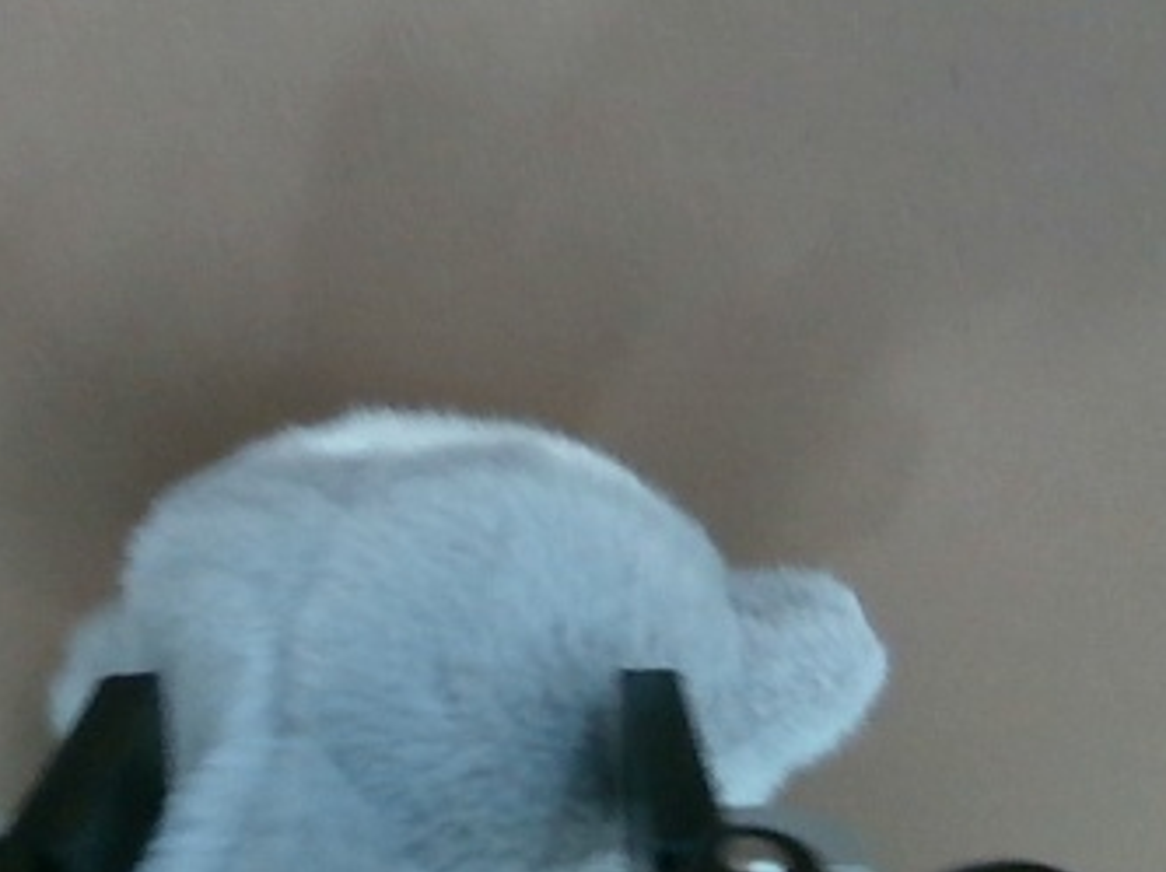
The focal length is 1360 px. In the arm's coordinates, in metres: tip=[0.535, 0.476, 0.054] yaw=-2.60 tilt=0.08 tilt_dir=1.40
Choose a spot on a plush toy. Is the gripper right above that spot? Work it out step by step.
Plush toy: at (400, 653)
Going straight down, the gripper lands at: (387, 733)
Gap right in the image ~ 0.003 m
Gap up in the image ~ 0.015 m
Image right, in the arm's axes = (cos(yaw), sin(yaw)) = (cos(-2.60), sin(-2.60)) = (-0.857, -0.516)
Image up, in the arm's axes = (-sin(yaw), cos(yaw)) = (0.516, -0.857)
Move = gap right * image right + gap up * image up = 0.003 * (-0.857, -0.516) + 0.015 * (0.516, -0.857) = (0.005, -0.014) m
Target = tip + move = (0.535, 0.476) + (0.005, -0.014) = (0.540, 0.462) m
Distance to move = sqrt(0.005**2 + (-0.014)**2) = 0.015 m
Lined up (within 0.02 m)? 0.015 < 0.02, so yes
